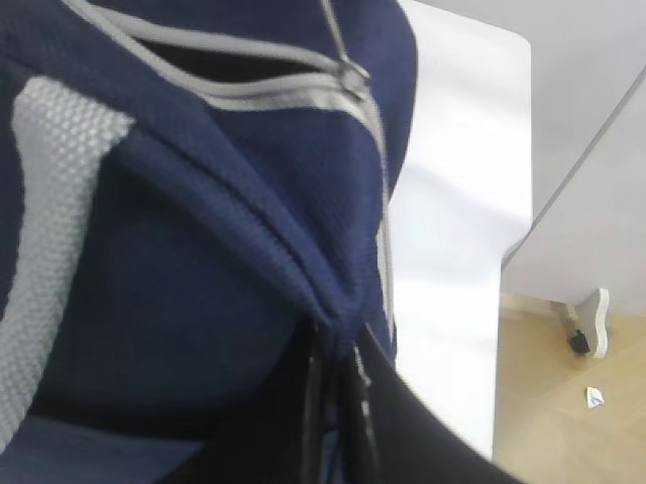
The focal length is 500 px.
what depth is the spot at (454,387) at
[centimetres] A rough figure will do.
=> 29
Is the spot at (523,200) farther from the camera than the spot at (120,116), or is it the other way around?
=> spot at (523,200)
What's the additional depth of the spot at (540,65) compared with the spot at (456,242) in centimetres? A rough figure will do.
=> 42
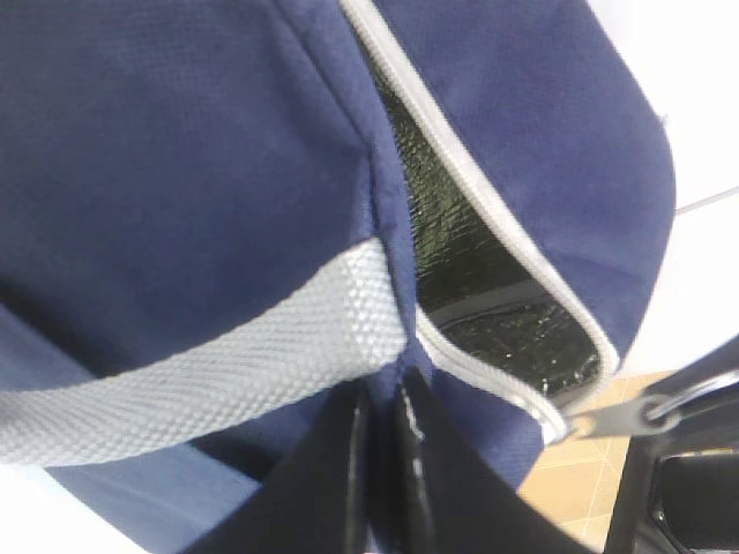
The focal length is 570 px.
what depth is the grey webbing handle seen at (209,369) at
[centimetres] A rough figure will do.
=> 11
